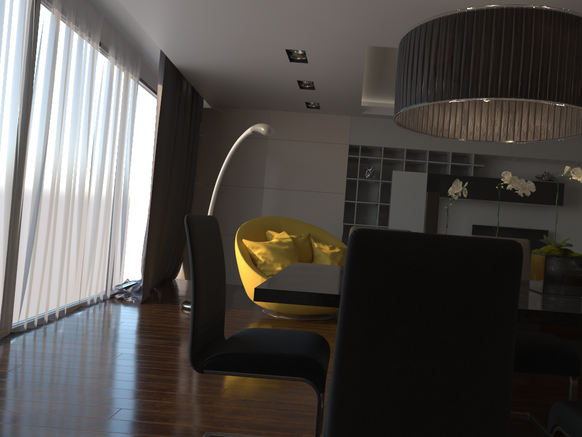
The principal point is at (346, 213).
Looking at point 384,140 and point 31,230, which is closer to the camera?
point 31,230

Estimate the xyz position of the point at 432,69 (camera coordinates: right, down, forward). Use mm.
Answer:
(301, -502, 1739)

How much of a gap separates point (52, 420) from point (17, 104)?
6.98ft

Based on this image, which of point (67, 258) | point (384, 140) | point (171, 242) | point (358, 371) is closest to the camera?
point (358, 371)

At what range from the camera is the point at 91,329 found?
12.9 ft

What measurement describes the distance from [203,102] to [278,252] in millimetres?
3313

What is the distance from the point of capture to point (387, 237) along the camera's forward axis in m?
1.04

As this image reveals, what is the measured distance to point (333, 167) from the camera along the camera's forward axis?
23.1ft

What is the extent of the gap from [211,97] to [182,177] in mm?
1123

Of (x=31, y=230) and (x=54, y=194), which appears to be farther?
(x=54, y=194)

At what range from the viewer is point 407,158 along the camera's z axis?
7.40 metres

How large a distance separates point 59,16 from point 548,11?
3681 mm

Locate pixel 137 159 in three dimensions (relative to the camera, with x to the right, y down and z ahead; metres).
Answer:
(-2.52, -0.65, 6.05)

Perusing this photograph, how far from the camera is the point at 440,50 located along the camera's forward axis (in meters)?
1.72

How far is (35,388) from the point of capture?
2.59 m

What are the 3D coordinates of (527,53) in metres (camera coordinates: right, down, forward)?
(0.59, -0.52, 1.61)

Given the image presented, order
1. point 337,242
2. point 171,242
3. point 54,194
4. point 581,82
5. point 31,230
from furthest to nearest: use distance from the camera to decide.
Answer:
point 171,242
point 337,242
point 54,194
point 31,230
point 581,82

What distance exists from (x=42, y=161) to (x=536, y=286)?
3.47 meters

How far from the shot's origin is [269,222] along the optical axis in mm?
5601

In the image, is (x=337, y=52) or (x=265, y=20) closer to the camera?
(x=265, y=20)

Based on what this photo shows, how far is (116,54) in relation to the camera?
5.00m

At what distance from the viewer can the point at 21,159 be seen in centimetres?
346

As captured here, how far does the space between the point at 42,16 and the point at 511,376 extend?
3.96 m
